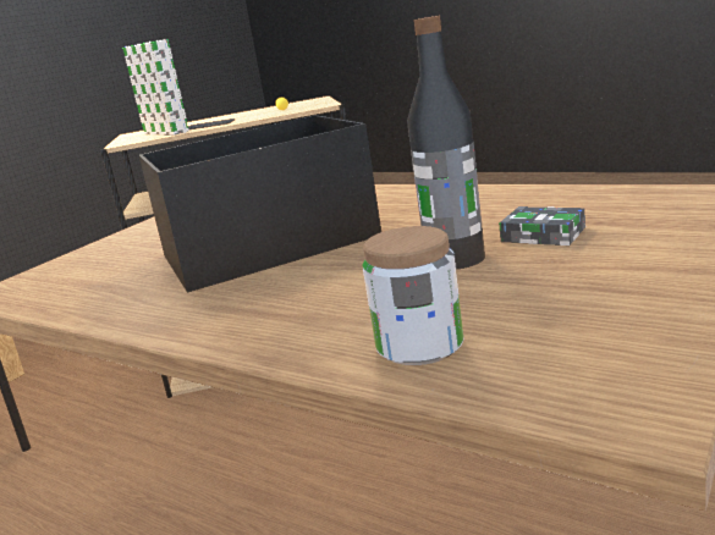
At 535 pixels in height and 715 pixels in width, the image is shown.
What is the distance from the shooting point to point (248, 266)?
0.941m

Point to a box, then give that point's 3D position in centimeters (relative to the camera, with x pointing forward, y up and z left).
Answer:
[543,225], at (87.2, 5.4, -23.5)

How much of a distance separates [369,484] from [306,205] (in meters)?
1.017

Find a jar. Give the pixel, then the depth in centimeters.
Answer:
(413, 294), 61.1 centimeters

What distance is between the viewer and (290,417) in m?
2.080

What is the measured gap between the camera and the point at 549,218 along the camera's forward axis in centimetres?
89.1

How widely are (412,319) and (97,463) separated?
1687 millimetres

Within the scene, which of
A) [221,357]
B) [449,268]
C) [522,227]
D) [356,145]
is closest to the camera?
[449,268]

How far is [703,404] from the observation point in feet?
1.731

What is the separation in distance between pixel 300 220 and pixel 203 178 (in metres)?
0.151

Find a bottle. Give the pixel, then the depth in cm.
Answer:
(444,152), 79.5 cm

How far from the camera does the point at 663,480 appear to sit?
477mm

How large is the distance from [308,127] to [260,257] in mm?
292

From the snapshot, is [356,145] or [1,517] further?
[1,517]

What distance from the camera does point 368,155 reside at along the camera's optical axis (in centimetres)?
97.2

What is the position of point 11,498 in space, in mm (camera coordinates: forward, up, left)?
(1890, -652, 975)

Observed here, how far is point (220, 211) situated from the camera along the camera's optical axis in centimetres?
90.3

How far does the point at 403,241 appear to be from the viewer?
2.076 ft

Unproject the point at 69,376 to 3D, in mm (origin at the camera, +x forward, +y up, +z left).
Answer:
(2559, -419, 1106)

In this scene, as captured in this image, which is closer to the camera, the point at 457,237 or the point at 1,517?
the point at 457,237
